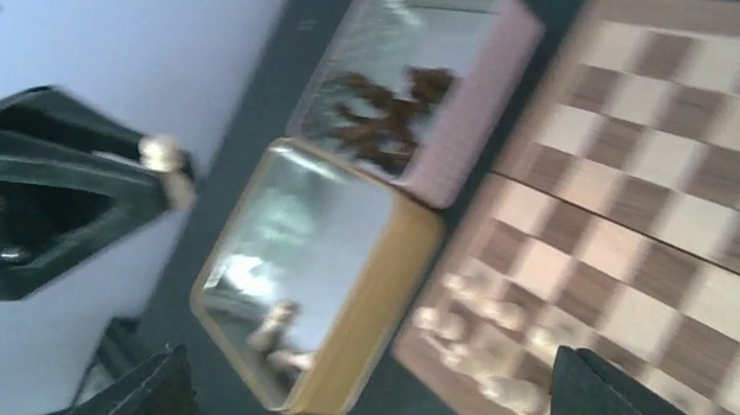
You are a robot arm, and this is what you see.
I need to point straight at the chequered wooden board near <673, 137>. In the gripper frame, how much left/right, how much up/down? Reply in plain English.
The gripper should go 17.0 centimetres right and 3.4 centimetres down.

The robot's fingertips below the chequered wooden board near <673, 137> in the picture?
Yes.

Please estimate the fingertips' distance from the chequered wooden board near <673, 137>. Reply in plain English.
I'd put it at 27.6 centimetres.

